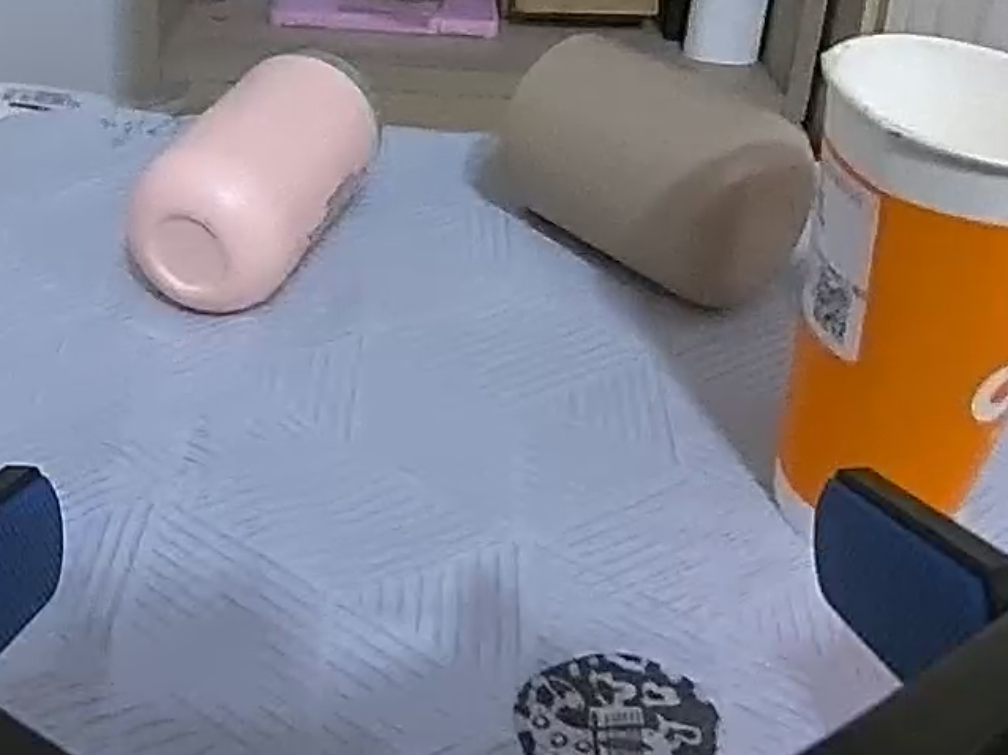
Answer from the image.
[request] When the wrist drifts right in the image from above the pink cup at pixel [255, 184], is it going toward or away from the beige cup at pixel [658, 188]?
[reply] Toward.
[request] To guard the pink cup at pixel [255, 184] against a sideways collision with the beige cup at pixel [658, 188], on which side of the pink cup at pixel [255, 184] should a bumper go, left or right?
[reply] Right.
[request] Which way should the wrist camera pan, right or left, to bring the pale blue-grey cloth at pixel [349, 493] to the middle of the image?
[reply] Left.
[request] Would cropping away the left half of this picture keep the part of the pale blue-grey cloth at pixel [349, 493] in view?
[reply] No.
